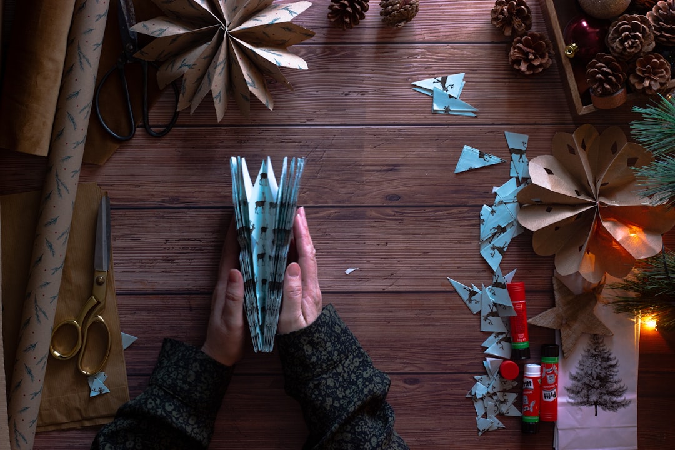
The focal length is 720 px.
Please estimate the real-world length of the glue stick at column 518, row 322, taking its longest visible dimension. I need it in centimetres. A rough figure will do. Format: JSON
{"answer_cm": 9}

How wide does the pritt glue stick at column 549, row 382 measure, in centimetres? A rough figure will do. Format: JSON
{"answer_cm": 2}

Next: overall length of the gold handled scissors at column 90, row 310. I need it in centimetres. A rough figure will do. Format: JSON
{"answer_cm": 20}

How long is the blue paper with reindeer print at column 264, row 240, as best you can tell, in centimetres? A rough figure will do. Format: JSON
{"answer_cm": 21}

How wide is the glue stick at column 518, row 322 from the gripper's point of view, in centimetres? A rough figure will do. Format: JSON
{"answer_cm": 2}

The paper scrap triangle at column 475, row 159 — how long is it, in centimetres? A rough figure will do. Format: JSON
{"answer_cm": 6}

